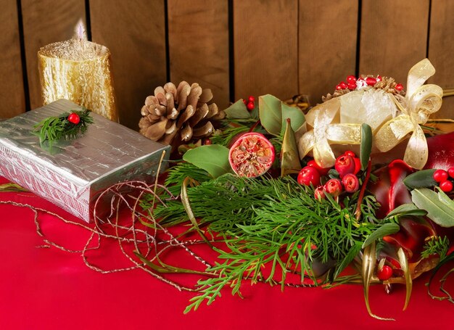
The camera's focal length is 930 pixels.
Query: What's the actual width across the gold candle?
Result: Maybe 84mm.
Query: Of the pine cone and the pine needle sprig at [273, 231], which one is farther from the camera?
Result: Farther: the pine cone
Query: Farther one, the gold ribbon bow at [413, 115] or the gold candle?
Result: The gold candle is further away.
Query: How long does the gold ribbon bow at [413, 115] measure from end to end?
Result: Approximately 91mm.
